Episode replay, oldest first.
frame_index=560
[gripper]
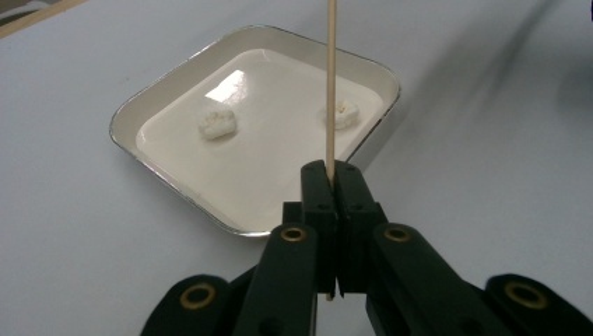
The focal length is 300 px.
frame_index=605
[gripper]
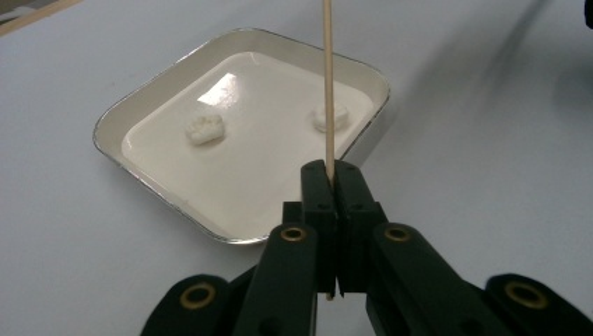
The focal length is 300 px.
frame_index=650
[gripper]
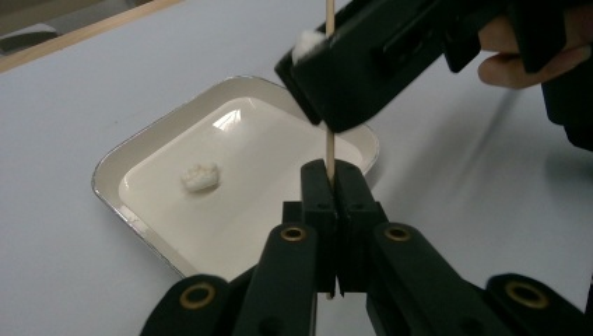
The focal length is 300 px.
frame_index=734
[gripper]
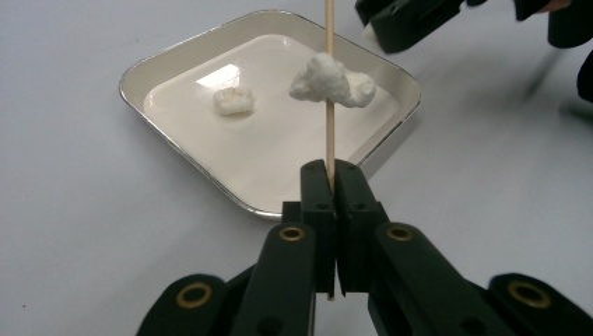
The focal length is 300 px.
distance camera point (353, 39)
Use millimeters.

266mm

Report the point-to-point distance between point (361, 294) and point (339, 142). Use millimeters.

90mm

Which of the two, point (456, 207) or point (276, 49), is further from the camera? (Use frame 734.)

point (276, 49)

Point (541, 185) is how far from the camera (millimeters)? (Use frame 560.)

165mm

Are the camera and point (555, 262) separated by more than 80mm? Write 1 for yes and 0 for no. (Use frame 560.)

1

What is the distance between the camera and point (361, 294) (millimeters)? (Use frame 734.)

133mm

